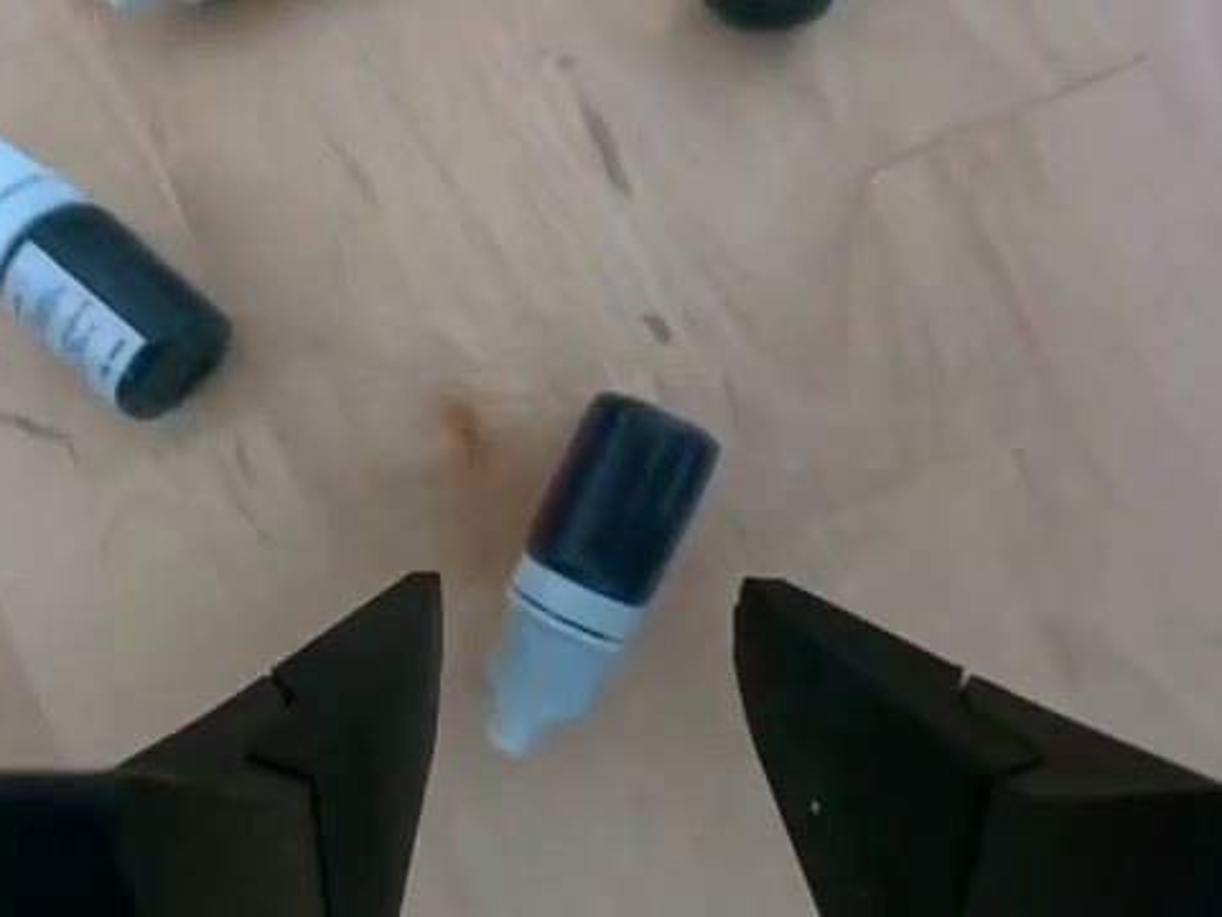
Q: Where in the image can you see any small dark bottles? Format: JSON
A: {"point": [607, 546]}
